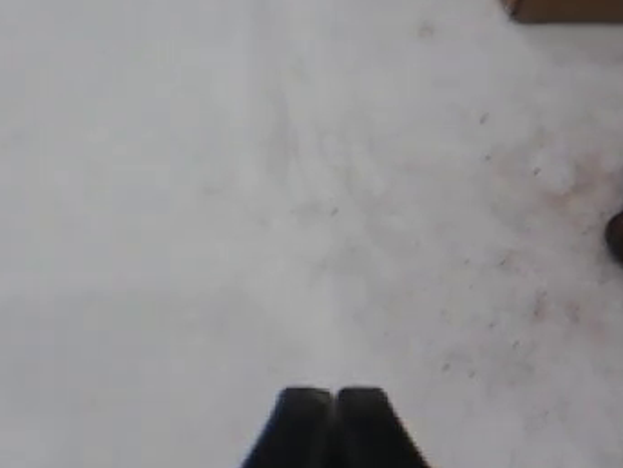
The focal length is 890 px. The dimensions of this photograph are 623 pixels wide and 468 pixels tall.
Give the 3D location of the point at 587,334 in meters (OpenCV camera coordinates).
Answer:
(0.084, 0.031, 0.275)

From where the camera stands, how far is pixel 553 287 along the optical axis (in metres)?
0.286

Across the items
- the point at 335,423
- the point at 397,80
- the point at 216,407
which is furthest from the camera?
the point at 397,80

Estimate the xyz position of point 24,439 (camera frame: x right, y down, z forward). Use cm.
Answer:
(-7.1, 5.0, 22.3)

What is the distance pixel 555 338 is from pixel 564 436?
3.3 cm

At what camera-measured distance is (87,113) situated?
0.996 feet

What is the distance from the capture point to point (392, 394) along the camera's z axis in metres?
0.249

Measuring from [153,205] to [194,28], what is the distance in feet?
0.316

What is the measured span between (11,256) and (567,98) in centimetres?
22.2

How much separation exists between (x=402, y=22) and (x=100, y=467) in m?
0.228

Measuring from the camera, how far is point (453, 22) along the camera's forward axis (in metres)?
0.380

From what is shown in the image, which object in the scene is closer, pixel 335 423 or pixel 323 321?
pixel 335 423

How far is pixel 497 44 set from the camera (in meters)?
0.374

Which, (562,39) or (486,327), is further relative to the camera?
(562,39)

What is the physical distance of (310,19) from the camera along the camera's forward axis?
363mm

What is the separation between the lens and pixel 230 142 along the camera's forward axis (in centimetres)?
30.6

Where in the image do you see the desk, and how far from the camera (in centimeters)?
[9, 171], 28.0 centimeters

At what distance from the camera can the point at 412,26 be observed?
1.220 ft
